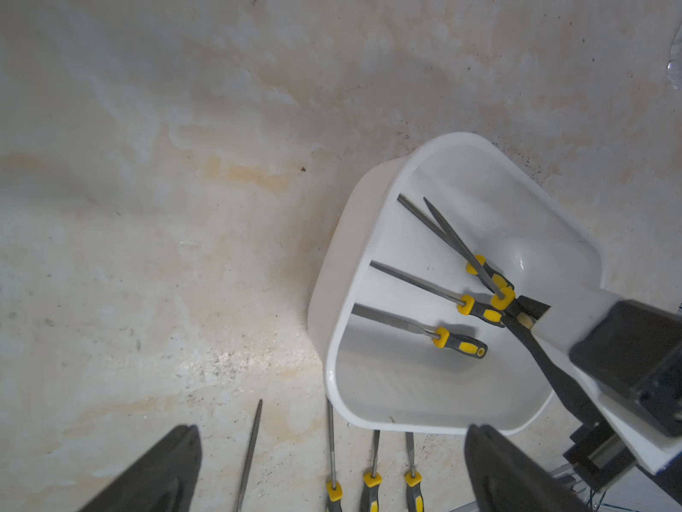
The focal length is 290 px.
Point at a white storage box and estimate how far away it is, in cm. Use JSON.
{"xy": [404, 385], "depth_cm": 23.1}
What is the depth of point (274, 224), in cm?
18.0
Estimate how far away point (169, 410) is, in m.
0.185
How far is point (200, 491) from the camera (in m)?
0.210
